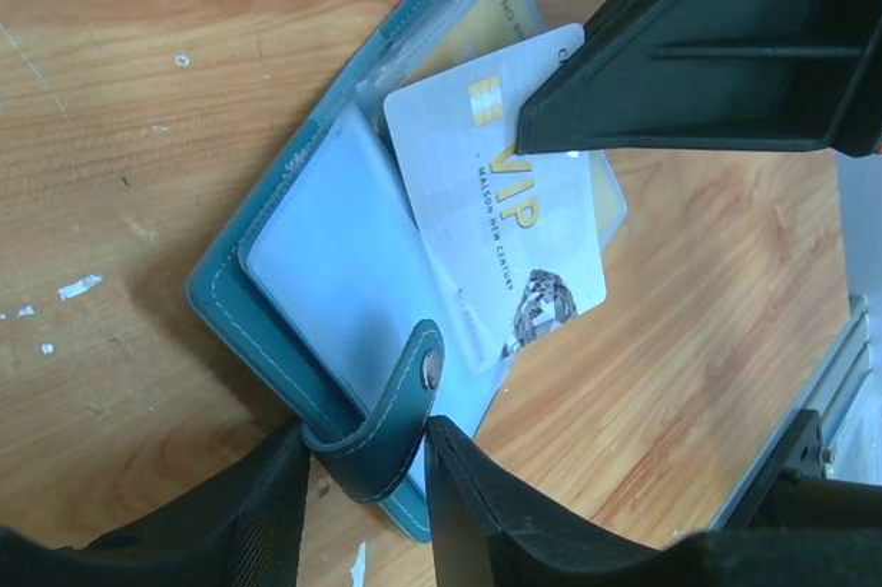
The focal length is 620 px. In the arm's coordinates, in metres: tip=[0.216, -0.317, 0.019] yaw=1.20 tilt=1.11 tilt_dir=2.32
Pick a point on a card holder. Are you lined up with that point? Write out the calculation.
Card holder: pixel (377, 428)
Where the gripper would land if lowered straight down: (361, 426)
Gap right in the picture: about -0.008 m (measured parallel to the ground, though from here the point appears right of the landing spot)
Gap up in the picture: about 0.000 m
Picture right, in the arm's axes = (cos(yaw), sin(yaw)) = (cos(1.20), sin(1.20)) = (0.362, 0.932)
Picture up, in the arm's axes = (-sin(yaw), cos(yaw)) = (-0.932, 0.362)
Move = gap right * picture right + gap up * picture up = -0.008 * (0.362, 0.932) + 0.000 * (-0.932, 0.362) = (-0.003, -0.007) m
Target = tip + move = (0.216, -0.317) + (-0.003, -0.007) = (0.213, -0.324) m
Distance to move = sqrt((-0.003)^2 + (-0.007)^2) = 0.008 m
Lined up (within 0.02 m)? 0.008 < 0.02, so yes
